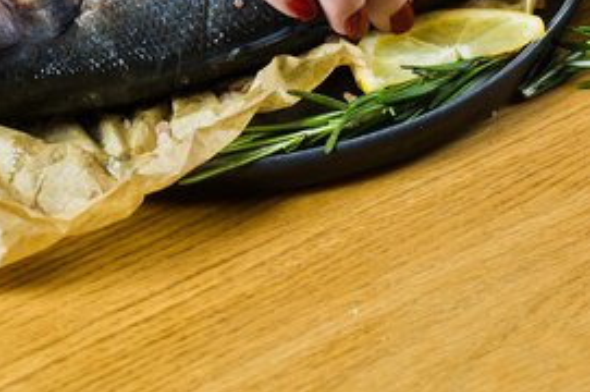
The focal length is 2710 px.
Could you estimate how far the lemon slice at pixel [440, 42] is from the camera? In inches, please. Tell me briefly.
Maybe 33.7 inches.
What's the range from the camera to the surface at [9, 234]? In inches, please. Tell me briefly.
It's roughly 31.6 inches from the lens.
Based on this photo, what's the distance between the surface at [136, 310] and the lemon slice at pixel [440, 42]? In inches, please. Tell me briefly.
About 5.2 inches.
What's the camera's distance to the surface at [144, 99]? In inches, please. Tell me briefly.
About 33.6 inches from the camera.
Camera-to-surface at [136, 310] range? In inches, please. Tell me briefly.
31.7 inches from the camera.
